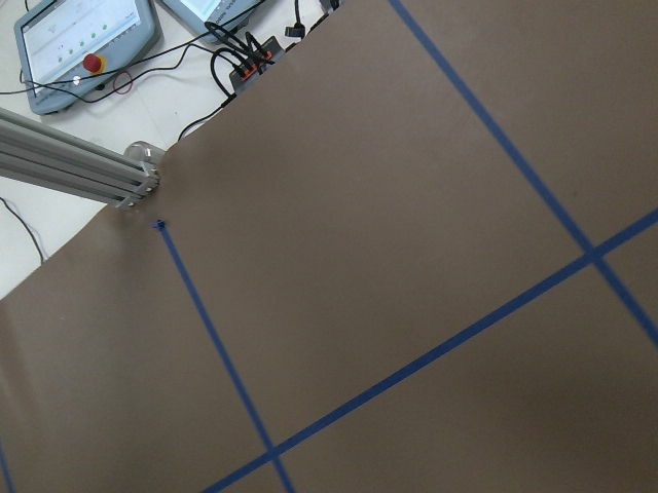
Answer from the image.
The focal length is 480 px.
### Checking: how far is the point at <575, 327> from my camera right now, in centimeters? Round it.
Somewhere near 45 cm.

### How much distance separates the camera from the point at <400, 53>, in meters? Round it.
Maybe 0.54 m.

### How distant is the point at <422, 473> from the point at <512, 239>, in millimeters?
About 252 mm.

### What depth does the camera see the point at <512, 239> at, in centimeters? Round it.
It's roughly 48 cm from the lens.

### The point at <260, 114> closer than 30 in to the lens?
Yes.

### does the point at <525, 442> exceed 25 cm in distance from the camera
Yes.

